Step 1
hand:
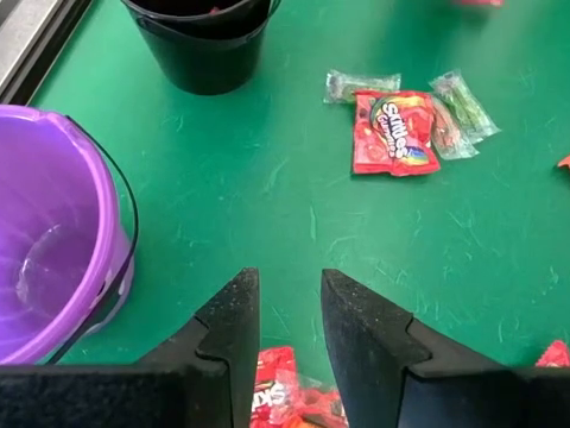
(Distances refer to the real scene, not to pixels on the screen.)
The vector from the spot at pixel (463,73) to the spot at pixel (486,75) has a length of 1 inch.
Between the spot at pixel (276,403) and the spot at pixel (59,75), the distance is 15 inches.
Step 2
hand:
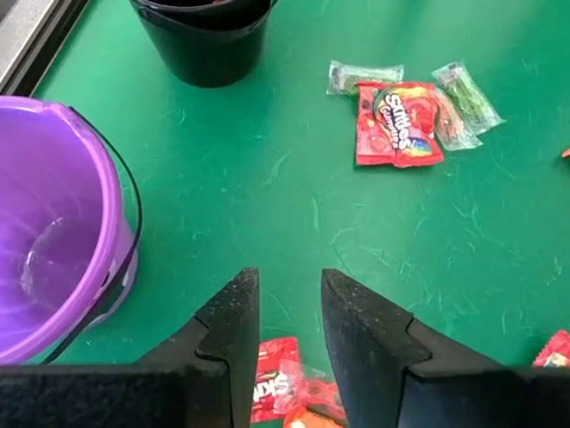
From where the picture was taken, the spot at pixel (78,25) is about 16 inches away.
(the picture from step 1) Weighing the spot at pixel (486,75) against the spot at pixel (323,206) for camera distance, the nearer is the spot at pixel (323,206).
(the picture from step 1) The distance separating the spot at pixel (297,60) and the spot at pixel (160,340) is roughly 12 inches.
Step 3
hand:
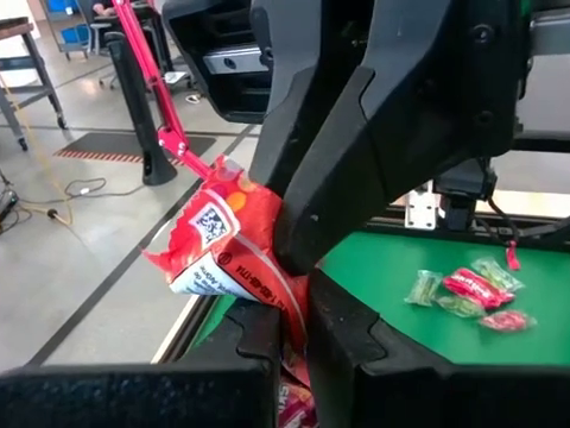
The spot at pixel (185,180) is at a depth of 109 inches.
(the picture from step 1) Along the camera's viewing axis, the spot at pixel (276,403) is 12 inches out.
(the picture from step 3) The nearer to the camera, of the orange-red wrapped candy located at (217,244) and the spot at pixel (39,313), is the orange-red wrapped candy located at (217,244).
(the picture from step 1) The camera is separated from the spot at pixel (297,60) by 16 inches.
